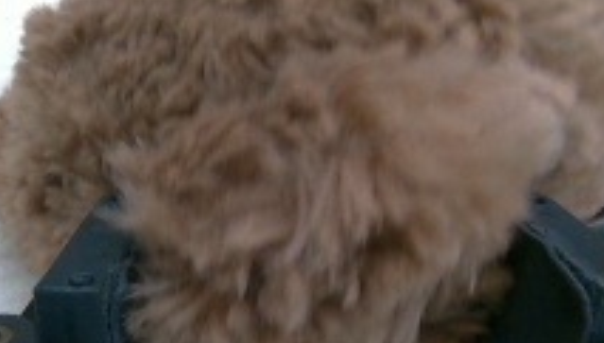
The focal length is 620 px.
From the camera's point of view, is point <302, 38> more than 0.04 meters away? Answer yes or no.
Yes
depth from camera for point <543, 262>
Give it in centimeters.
8.2 centimeters
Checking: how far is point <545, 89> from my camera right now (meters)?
0.090 meters
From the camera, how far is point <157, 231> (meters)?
0.083 meters
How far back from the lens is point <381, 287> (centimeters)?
8.1 centimeters
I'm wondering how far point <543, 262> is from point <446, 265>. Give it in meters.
0.012 meters
